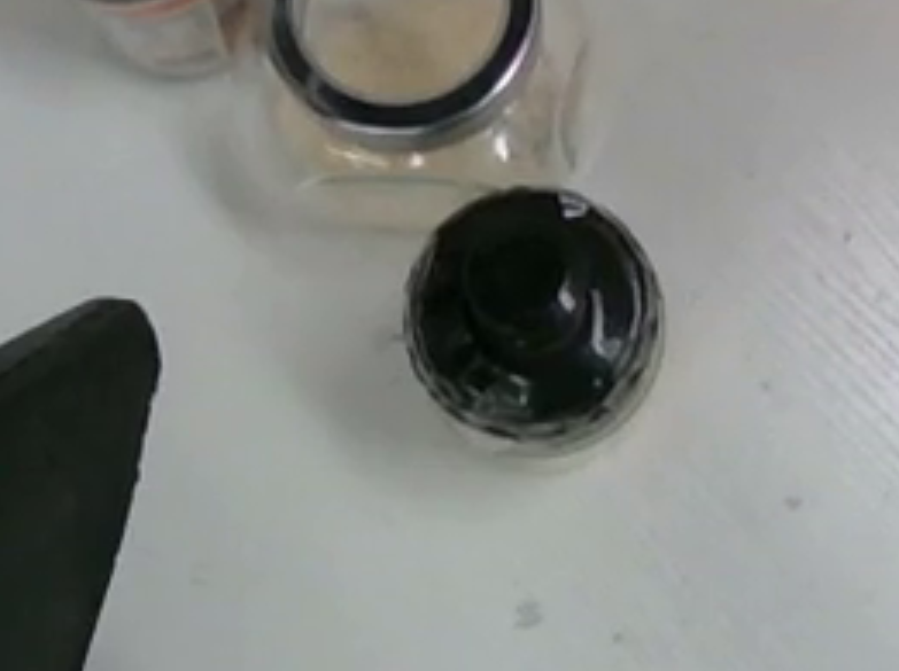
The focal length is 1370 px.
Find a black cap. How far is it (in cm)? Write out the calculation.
Position in the image: (532, 290)
Edge pixels: (533, 190), (533, 452)
Apparent size = 452 - 190 = 262 px
Actual size: about 5.8 cm
Distance from the camera = focal length * actual size / apparent size = 1370 * 5.8 / 262 = 30.3 cm
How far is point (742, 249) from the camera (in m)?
0.42
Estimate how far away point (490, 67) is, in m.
0.33
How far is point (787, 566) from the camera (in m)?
0.39
